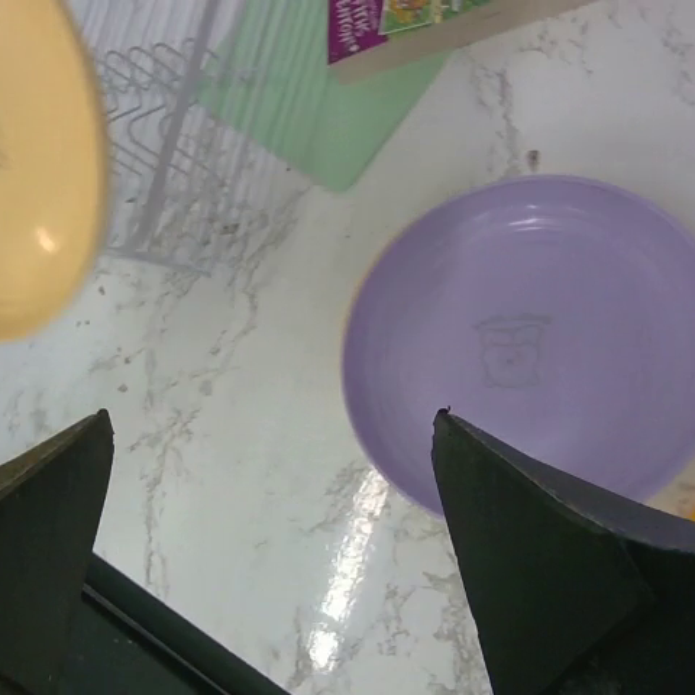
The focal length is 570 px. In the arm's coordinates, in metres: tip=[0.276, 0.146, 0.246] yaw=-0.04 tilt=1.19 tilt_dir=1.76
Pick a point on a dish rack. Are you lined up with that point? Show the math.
Dish rack: pixel (199, 191)
Going straight down, the gripper lands at: (465, 469)
Error right in the picture ≈ -0.206 m
Error up in the picture ≈ 0.249 m
Picture right, in the arm's axes = (cos(yaw), sin(yaw)) = (cos(-0.04), sin(-0.04)) = (0.999, -0.040)
Picture up, in the arm's axes = (-sin(yaw), cos(yaw)) = (0.040, 0.999)
Move = error right × picture right + error up × picture up = -0.206 × (0.999, -0.040) + 0.249 × (0.040, 0.999) = (-0.196, 0.257) m
New position = tip + move = (0.276, 0.146) + (-0.196, 0.257) = (0.080, 0.403) m
Distance to move = √((-0.196)² + 0.257²) = 0.323 m
Lined up (within 0.02 m)? 0.323 ≥ 0.02, so no
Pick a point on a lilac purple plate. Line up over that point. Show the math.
Lilac purple plate: pixel (549, 307)
Going straight down, the gripper lands at: (465, 469)
Error right in the picture ≈ 0.059 m
Error up in the picture ≈ 0.089 m
Picture right, in the arm's axes = (cos(yaw), sin(yaw)) = (cos(-0.04), sin(-0.04)) = (0.999, -0.040)
Picture up, in the arm's axes = (-sin(yaw), cos(yaw)) = (0.040, 0.999)
Move = error right × picture right + error up × picture up = 0.059 × (0.999, -0.040) + 0.089 × (0.040, 0.999) = (0.063, 0.087) m
New position = tip + move = (0.276, 0.146) + (0.063, 0.087) = (0.339, 0.233) m
Distance to move = √(0.063² + 0.087²) = 0.107 m
Already lined up (within 0.02 m)? 0.107 ≥ 0.02, so no
